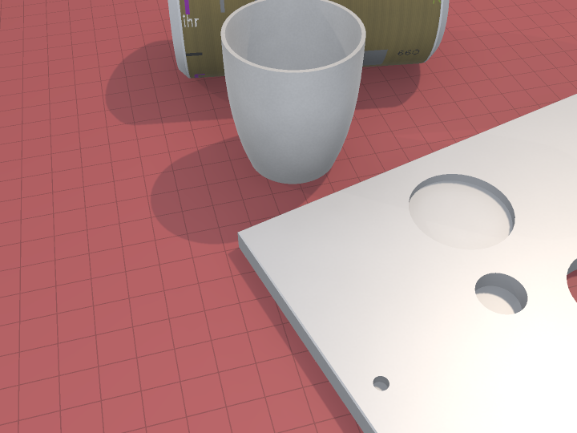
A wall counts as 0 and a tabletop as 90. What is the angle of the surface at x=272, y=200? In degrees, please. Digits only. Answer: 90
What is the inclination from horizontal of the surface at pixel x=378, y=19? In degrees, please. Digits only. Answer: 81
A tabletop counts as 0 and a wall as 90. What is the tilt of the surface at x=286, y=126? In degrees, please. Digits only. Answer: 86
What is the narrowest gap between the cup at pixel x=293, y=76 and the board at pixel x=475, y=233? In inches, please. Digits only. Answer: 0.6
